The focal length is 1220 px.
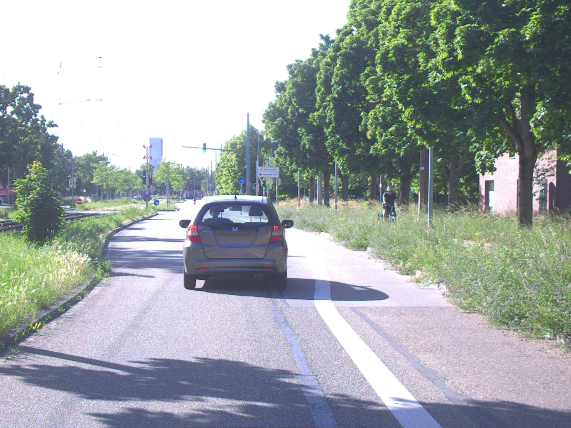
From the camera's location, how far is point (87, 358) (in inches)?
434

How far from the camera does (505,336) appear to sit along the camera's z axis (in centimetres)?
1326

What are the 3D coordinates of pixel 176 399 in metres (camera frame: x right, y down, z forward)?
(-0.80, 1.36, 8.99)

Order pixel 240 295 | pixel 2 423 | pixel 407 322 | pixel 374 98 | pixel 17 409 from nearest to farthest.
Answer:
pixel 2 423 < pixel 17 409 < pixel 407 322 < pixel 240 295 < pixel 374 98

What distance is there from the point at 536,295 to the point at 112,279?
9.92 metres

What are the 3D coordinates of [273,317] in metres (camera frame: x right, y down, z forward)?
(-0.15, 1.27, 14.98)

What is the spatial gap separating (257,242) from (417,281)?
3.85 meters

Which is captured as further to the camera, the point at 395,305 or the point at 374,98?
the point at 374,98

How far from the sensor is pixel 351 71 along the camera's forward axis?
5988 centimetres

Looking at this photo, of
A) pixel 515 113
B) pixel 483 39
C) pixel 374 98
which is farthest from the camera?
pixel 374 98

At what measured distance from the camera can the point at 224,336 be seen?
508 inches

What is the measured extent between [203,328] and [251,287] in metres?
6.02

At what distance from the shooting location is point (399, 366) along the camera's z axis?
10857 millimetres

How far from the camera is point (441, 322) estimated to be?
1455cm

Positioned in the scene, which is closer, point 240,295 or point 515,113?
point 240,295

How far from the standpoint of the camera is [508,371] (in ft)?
34.8

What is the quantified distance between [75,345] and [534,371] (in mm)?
4446

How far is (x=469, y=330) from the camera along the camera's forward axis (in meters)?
13.7

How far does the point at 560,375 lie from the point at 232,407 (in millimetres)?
3253

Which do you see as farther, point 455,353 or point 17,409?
point 455,353

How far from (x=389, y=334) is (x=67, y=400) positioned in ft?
17.4

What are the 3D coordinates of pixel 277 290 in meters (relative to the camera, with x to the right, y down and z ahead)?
(-0.12, 1.19, 19.33)

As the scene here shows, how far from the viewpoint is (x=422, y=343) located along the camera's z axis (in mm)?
12479
